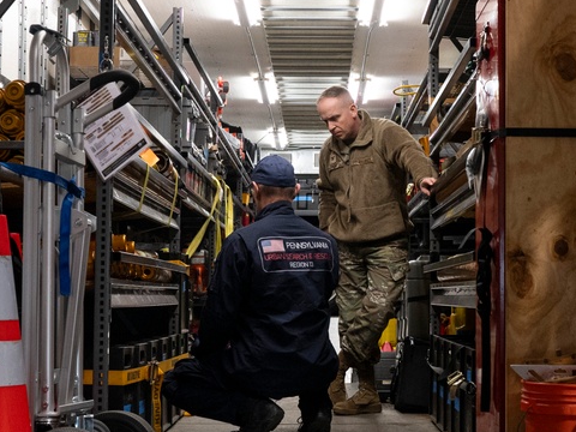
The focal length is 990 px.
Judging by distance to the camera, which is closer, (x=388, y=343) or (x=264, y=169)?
(x=264, y=169)

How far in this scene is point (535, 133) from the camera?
3507 mm

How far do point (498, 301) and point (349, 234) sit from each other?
9.16 ft

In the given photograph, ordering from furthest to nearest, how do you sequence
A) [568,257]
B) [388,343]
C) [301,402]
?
[388,343] → [301,402] → [568,257]

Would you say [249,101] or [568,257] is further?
[249,101]

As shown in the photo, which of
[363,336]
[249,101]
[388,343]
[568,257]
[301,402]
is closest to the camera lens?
[568,257]

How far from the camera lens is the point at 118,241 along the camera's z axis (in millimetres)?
4680

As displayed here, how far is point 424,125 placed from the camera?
8083mm

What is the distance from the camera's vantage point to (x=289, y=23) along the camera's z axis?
30.9 feet

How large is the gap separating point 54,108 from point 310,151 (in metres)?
15.1

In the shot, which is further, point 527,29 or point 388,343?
point 388,343

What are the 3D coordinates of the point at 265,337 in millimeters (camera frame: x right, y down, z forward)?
(-108, 598, 4907)

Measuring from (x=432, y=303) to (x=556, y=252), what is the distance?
2.40m

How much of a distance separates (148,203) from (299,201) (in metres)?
10.7

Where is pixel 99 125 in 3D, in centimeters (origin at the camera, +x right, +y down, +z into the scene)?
(-71, -34, 372)

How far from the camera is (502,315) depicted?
3528mm

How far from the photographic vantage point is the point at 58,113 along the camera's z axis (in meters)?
3.53

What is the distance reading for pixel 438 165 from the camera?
642cm

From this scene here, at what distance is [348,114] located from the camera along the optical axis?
21.0 feet

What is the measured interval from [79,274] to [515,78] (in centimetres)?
167

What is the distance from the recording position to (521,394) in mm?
3374

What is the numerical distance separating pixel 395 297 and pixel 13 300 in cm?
350

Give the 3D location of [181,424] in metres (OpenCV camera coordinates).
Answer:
(-0.63, 1.24, 5.97)
